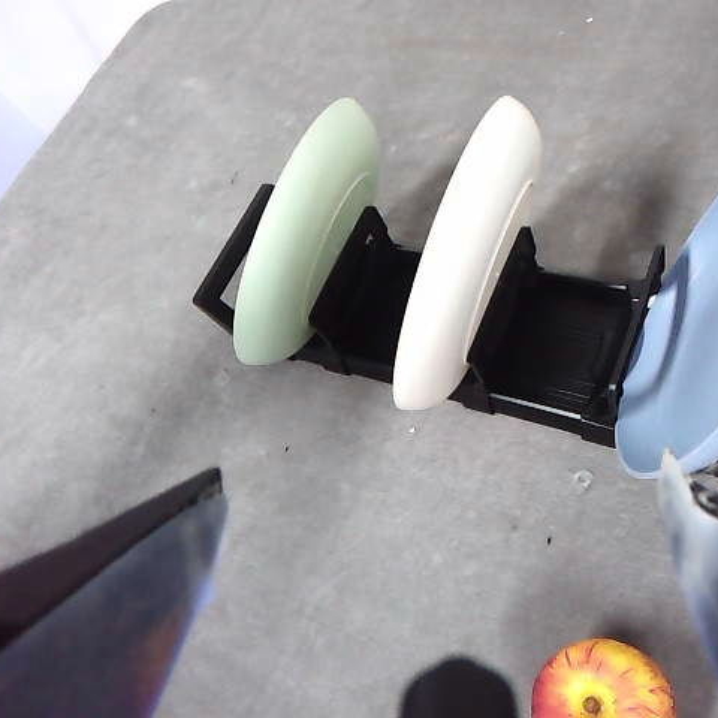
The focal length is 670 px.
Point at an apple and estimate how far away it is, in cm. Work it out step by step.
Pixel: (600, 679)
Endpoints: (537, 677), (666, 677)
Size in pixels = 666 - 537 = 129 px
True size ≈ 6.2 cm
Distance = focal length · true size / size in pixels = 670 · 6.2 / 129 = 32.2 cm
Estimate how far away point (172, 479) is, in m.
0.54
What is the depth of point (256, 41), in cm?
79.6
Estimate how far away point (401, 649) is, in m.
0.42
